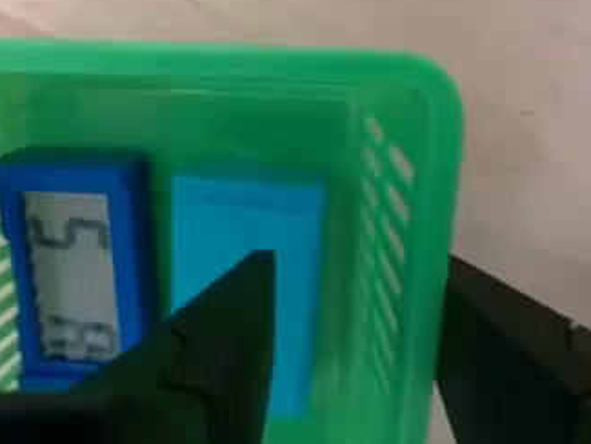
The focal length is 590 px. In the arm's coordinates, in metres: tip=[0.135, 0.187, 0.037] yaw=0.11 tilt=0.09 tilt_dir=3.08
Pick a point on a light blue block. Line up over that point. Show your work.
Light blue block: pixel (259, 235)
Spot straight below the gripper: (347, 198)
Error right in the image ≈ -0.019 m
Error up in the image ≈ -0.003 m
Image right, in the arm's axes = (cos(yaw), sin(yaw)) = (cos(0.11), sin(0.11)) = (0.994, 0.110)
Image up, in the arm's axes = (-sin(yaw), cos(yaw)) = (-0.110, 0.994)
Move = error right × image right + error up × image up = -0.019 × (0.994, 0.110) + (-0.003) × (-0.110, 0.994) = (-0.019, -0.005) m
Goal = tip + move = (0.135, 0.187) + (-0.019, -0.005) = (0.116, 0.182) m
Distance to move = √((-0.019)² + (-0.005)²) = 0.01965 m
Already lined up (within 0.02 m)? 0.01965 < 0.02, so yes
